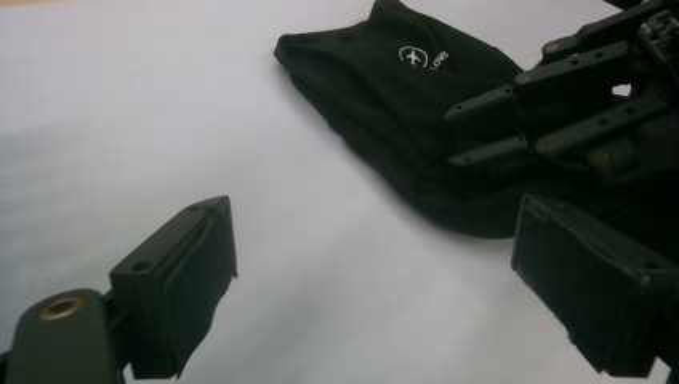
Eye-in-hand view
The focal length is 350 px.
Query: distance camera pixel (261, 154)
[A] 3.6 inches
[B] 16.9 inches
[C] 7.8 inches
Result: C
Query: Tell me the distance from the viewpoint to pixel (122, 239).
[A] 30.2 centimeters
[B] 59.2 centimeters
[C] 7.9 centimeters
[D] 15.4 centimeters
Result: D
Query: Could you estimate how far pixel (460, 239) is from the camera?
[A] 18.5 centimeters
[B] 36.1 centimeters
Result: A
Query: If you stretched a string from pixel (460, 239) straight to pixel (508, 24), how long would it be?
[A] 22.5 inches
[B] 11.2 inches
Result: B
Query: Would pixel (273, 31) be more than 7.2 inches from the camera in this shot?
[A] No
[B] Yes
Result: B
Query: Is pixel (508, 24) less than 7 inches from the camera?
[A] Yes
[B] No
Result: B
